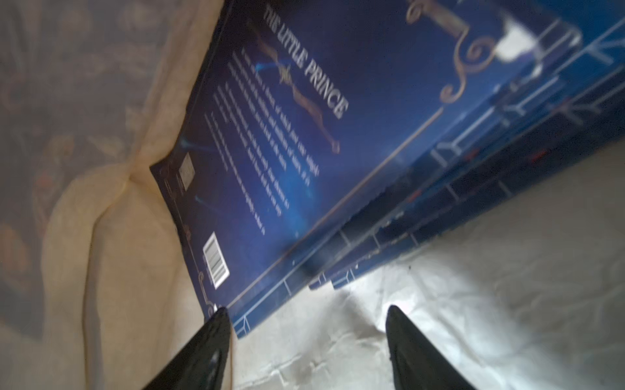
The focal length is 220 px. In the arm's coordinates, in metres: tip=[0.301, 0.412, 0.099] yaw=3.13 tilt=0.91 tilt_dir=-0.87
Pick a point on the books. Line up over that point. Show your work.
Books: pixel (321, 151)
Spot straight below the gripper: (374, 290)
Error right in the picture ≈ 0.008 m, ignoring height (the point only appears left of the landing spot because of the viewpoint)
Error up in the picture ≈ 0.069 m
Picture right, in the arm's axes = (cos(yaw), sin(yaw)) = (cos(3.13), sin(3.13)) = (-1.000, 0.012)
Picture up, in the arm's axes = (-sin(yaw), cos(yaw)) = (-0.012, -1.000)
Move = error right × picture right + error up × picture up = 0.008 × (-1.000, 0.012) + 0.069 × (-0.012, -1.000) = (-0.009, -0.069) m
New position = tip + move = (0.301, 0.412) + (-0.009, -0.069) = (0.292, 0.343) m
Length of the move = √((-0.009)² + (-0.069)²) = 0.070 m
Lined up to begin with (within 0.02 m)? 0.070 ≥ 0.02, so no
